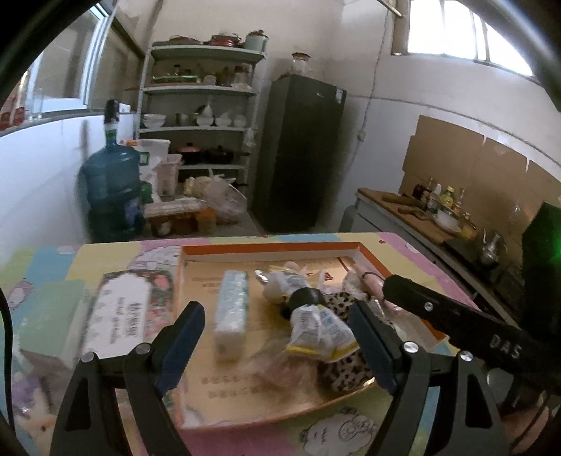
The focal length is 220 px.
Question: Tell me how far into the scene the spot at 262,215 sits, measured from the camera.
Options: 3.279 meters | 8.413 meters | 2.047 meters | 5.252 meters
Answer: 2.047 meters

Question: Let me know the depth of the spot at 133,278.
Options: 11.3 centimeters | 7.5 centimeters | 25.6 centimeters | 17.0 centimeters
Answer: 17.0 centimeters

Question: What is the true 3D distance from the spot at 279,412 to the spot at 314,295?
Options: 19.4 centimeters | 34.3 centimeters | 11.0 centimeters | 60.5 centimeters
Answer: 11.0 centimeters

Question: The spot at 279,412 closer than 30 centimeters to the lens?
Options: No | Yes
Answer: Yes

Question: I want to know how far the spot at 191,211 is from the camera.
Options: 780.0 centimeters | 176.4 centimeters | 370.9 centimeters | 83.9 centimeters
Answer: 83.9 centimeters

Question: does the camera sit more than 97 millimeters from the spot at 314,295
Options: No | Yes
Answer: Yes

